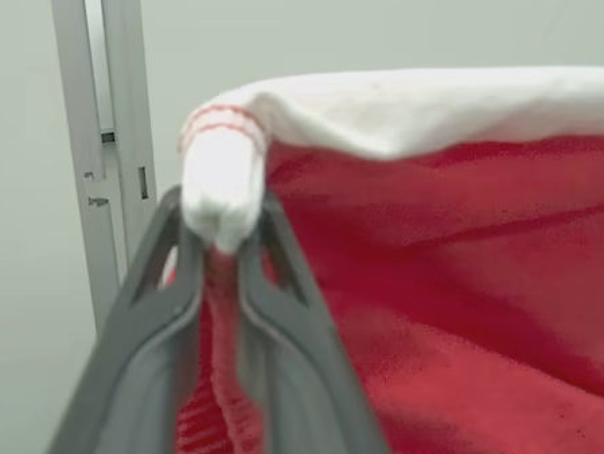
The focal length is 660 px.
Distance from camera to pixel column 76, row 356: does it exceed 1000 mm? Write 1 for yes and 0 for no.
0
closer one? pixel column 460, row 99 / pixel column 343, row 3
pixel column 460, row 99
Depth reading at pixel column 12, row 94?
about 572 mm
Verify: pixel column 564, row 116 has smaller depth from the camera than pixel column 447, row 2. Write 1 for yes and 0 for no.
1
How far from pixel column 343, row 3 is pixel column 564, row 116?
about 638 mm
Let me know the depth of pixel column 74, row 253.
about 649 mm
